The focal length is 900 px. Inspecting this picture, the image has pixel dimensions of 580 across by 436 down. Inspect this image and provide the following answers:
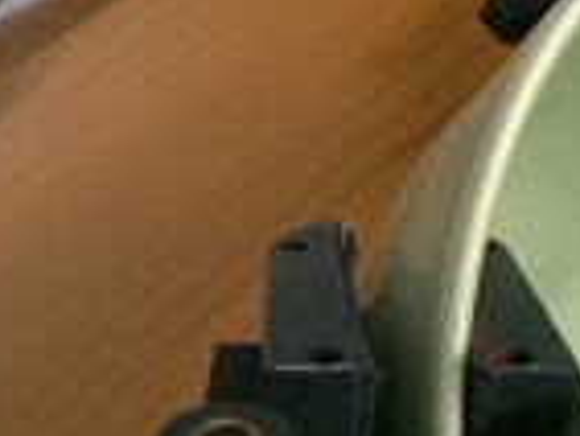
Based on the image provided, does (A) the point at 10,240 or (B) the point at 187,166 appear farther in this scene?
(B) the point at 187,166

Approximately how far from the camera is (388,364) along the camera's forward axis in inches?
3.55

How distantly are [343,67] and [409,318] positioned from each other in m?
0.197

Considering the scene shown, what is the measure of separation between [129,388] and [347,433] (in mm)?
142

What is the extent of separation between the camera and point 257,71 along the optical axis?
264mm

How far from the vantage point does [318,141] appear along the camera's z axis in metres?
0.262

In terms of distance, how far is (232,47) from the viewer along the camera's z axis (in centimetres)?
26.4

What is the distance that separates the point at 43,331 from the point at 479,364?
0.504ft

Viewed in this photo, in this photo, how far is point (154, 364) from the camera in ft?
0.710

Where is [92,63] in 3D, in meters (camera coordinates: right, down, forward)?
(-0.054, -0.042, 0.245)

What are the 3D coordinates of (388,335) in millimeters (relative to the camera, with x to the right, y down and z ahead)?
(10, 12, 91)

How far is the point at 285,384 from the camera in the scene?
7.8 centimetres

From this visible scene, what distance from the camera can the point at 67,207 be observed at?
0.225m

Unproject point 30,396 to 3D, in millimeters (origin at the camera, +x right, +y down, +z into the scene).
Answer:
(-59, 41, 203)

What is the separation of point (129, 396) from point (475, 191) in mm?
146

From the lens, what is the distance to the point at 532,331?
0.271 ft

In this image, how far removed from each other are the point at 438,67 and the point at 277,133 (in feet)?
0.214

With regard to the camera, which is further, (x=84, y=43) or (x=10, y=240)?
(x=84, y=43)

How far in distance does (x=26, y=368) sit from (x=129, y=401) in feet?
0.082

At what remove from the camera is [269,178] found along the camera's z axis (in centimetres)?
25.0
